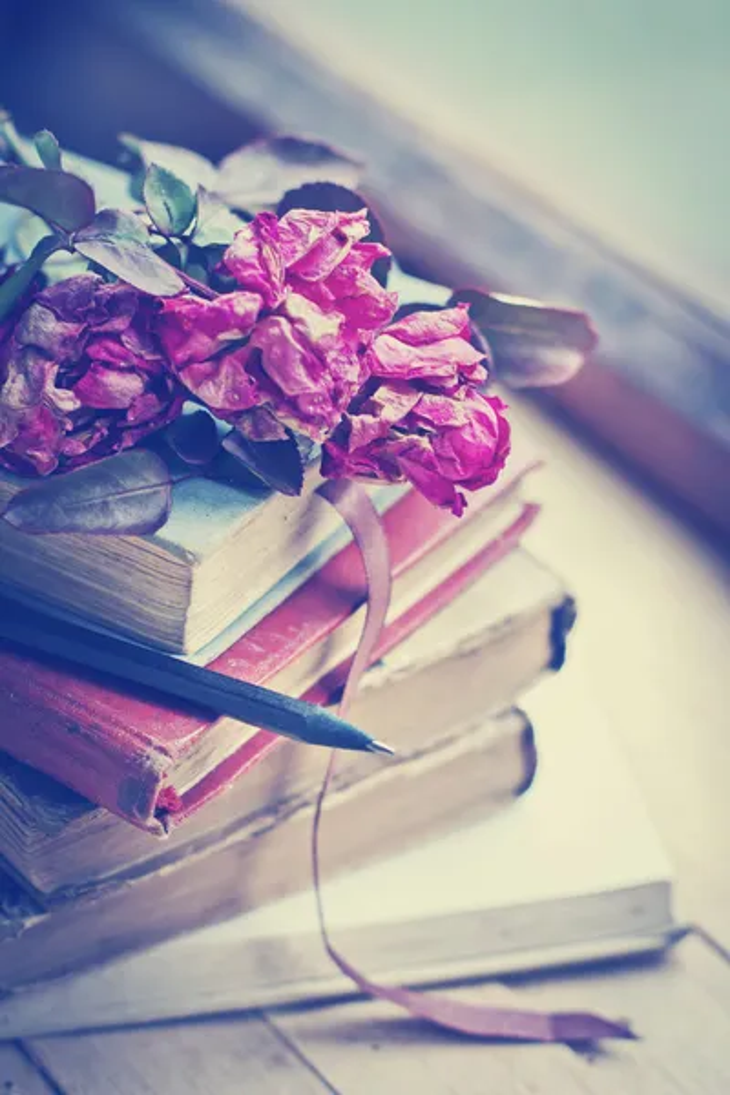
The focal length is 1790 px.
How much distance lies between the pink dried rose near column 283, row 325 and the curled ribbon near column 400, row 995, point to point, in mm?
186
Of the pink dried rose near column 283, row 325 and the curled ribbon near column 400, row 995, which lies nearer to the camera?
pink dried rose
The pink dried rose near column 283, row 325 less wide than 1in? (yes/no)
no
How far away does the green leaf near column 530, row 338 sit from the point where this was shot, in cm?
48.6
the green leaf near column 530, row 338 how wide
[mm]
24
